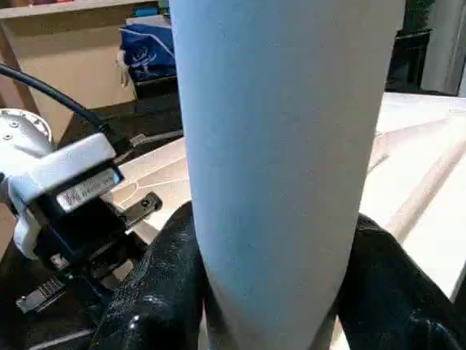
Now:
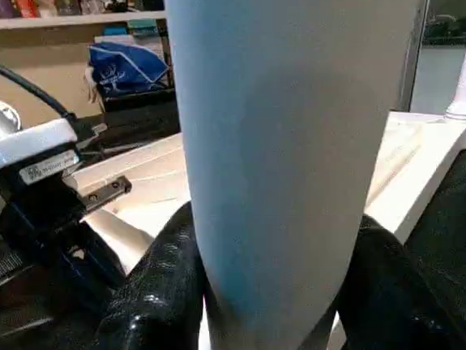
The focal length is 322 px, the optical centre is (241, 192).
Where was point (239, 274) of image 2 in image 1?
moved
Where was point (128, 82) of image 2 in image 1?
[159, 64]
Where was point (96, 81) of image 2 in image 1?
[128, 64]
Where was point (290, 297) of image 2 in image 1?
moved
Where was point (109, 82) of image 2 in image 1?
[141, 65]
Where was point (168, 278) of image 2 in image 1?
on the gripper
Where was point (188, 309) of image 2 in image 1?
on the gripper
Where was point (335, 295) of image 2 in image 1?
on the gripper
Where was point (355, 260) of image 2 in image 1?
on the gripper
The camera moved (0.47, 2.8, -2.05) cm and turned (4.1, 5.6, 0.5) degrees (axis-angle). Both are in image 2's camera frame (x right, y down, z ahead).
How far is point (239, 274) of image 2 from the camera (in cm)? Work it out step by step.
Same point in image 1: it moved, so can't triangulate
Depth by eye ≈ 7.3 cm
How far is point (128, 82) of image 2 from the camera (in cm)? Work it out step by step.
Same point in image 1: (159, 64)
Lens distortion: small
Without the rotation = (159, 64) rotated by (-4.1, -5.6, -0.5) degrees = (126, 87)
Shift in y = 87 − 82 = 5 px, too small to triangulate
Depth by eye ≈ 113.8 cm
